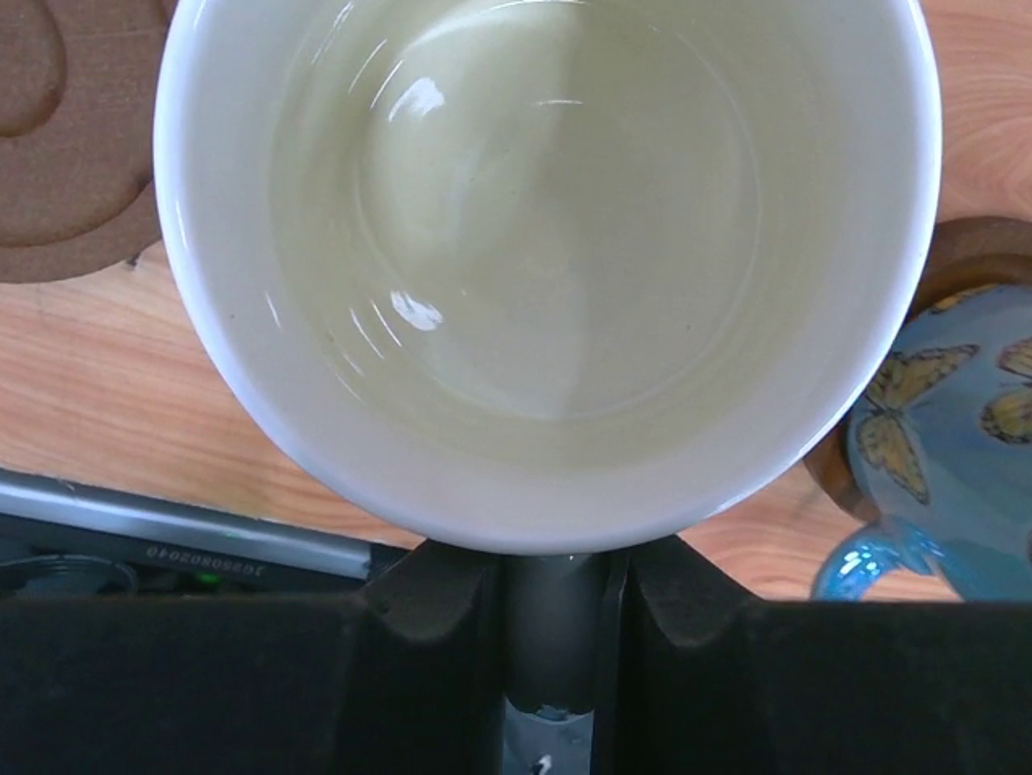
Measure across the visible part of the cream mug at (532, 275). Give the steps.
Physical span ~ 9.8 cm
Edge pixels: (175, 275), (917, 275)
Span in the image = 917 - 175 = 742 px
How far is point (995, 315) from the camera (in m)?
0.19
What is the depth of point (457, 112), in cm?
13.3
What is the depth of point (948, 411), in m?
0.18
